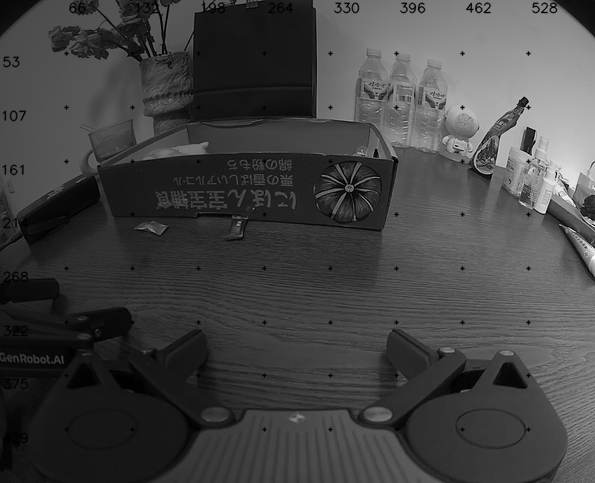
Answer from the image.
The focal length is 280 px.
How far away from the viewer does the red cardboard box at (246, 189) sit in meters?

I'd estimate 0.246 meters.

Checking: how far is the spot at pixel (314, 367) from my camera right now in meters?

It's 0.144 meters away.

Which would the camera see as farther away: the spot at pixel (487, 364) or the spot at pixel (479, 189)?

The spot at pixel (479, 189) is further away.

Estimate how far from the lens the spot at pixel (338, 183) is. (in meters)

Looks like 0.228 meters.

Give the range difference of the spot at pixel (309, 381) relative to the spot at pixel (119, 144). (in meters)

I'd say -0.215 meters.

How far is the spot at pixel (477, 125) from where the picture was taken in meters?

I'd estimate 0.461 meters.

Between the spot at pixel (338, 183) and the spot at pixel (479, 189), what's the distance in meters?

About 0.314 meters apart.

